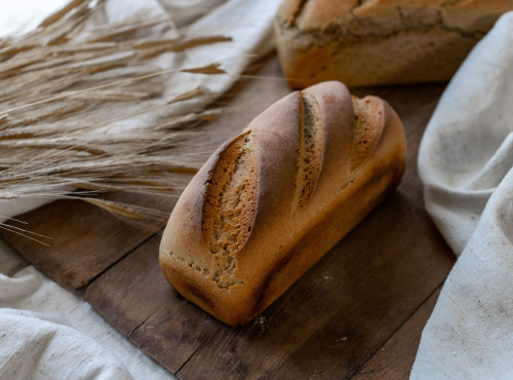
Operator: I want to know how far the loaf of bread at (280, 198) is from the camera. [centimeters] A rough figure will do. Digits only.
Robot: 59
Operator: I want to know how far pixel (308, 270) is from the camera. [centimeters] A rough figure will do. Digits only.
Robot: 65
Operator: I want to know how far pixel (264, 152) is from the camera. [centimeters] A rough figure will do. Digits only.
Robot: 59
